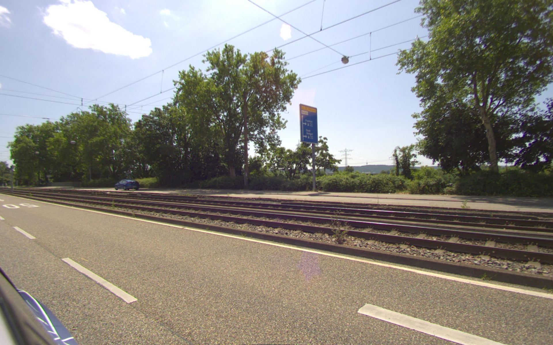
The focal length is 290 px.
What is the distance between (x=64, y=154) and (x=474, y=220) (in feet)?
251

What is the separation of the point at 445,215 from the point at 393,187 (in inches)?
522

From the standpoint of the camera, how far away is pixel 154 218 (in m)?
10.8

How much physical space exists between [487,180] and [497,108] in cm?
515

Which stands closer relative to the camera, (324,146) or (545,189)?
(545,189)

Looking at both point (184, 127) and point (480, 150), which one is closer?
point (480, 150)

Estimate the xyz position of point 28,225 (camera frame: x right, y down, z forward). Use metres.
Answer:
(-8.75, 1.89, 10.30)

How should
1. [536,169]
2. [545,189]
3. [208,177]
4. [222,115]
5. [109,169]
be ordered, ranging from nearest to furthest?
[545,189], [536,169], [222,115], [208,177], [109,169]

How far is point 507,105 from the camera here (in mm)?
20875

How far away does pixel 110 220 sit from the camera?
1127 cm

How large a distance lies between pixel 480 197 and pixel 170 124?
3743 centimetres

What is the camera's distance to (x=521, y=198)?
16.8 m

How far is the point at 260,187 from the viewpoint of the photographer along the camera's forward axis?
31.4m

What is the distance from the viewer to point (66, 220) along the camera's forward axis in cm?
1138

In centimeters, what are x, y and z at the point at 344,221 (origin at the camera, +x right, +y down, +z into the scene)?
(231, 154, 913)

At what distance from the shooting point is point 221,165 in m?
35.7

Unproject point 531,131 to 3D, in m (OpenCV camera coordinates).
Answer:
(17.15, -2.60, 19.02)

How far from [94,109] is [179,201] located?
5356cm

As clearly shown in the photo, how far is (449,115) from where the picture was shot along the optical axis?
24.1 m

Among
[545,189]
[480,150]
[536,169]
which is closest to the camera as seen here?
[545,189]

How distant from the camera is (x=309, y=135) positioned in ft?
88.1

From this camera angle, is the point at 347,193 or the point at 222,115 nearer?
the point at 347,193

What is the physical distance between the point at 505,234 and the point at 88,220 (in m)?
13.4
